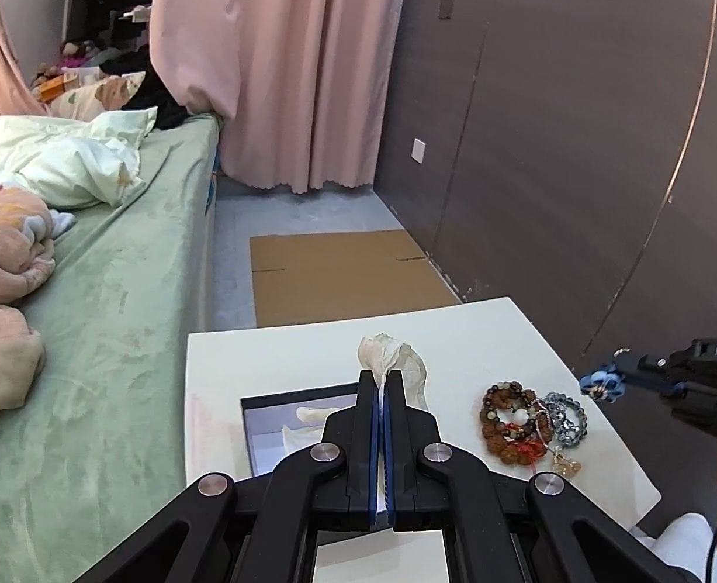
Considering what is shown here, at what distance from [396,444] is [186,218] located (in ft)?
2.16

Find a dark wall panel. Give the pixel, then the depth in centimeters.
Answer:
(579, 145), 66.5 centimeters

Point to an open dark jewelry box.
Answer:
(277,424)

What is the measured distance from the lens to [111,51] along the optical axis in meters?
1.41

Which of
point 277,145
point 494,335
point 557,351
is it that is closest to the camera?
point 494,335

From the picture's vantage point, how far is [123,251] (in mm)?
500

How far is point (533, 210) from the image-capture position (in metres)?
0.85

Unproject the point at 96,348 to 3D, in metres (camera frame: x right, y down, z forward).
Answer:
(-0.311, 0.067, 0.339)

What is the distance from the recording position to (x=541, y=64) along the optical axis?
70.8 cm

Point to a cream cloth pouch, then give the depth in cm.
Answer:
(392, 356), 12.5 cm

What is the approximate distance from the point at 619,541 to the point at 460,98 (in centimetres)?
129.4

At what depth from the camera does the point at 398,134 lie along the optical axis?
1551 millimetres

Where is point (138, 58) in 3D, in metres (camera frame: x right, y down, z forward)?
(-1.137, -1.169, 1.283)

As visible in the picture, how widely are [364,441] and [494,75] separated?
1141 mm

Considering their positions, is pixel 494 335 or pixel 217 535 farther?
pixel 494 335

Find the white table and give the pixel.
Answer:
(281, 355)

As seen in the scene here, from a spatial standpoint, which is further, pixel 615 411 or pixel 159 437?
pixel 615 411

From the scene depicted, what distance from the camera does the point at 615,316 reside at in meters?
0.64

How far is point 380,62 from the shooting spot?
141.8cm

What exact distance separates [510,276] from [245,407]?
89.2 cm

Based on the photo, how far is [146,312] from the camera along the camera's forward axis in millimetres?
406
